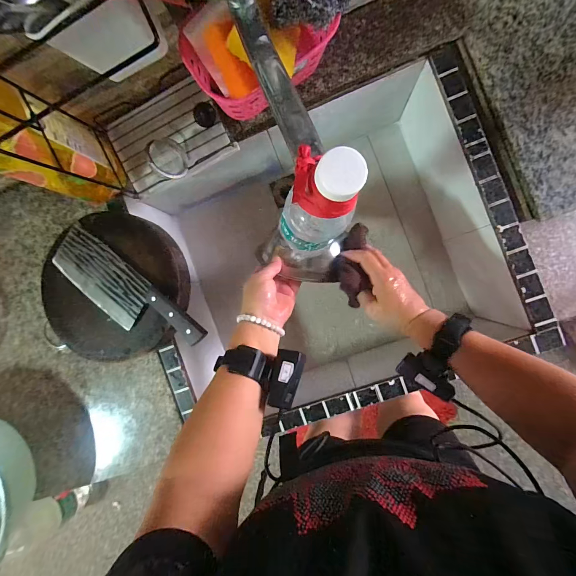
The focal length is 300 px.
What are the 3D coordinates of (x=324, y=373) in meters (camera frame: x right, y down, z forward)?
(0.076, 0.177, 0.619)

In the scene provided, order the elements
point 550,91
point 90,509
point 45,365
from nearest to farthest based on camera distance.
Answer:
1. point 550,91
2. point 45,365
3. point 90,509

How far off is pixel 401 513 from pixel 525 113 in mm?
575

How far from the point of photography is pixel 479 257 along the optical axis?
0.556 metres

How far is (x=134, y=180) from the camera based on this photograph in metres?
0.527

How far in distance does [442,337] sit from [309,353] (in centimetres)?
37.2

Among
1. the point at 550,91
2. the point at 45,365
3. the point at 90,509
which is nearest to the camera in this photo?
the point at 550,91

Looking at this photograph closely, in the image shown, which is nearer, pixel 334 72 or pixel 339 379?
pixel 334 72

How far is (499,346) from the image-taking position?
329 mm

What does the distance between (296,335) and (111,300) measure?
387 millimetres

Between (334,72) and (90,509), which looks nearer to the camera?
(334,72)

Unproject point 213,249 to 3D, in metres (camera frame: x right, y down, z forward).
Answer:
(-0.180, -0.092, 0.722)

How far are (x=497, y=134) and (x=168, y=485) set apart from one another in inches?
25.85

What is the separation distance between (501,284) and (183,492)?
558 millimetres

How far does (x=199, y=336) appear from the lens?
1.552 ft

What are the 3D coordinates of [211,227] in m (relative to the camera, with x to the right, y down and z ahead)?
(-0.180, -0.142, 0.707)

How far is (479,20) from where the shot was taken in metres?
0.467

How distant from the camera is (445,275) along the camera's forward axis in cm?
66.4

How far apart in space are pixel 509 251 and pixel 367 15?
43.8cm

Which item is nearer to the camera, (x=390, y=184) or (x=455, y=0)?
(x=455, y=0)

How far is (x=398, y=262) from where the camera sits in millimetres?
691

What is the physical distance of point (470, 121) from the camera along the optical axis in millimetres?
480

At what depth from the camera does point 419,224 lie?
67.3 cm
